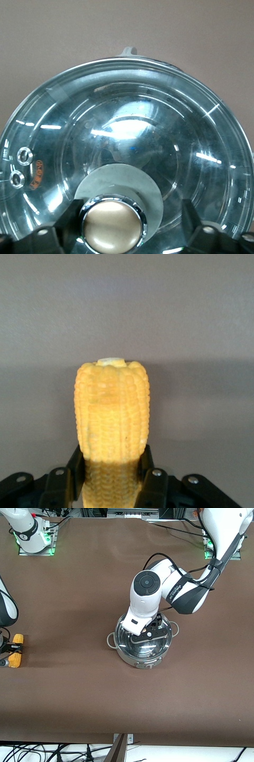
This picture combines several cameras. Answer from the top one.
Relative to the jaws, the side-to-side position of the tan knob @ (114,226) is 1.0 cm to the left.
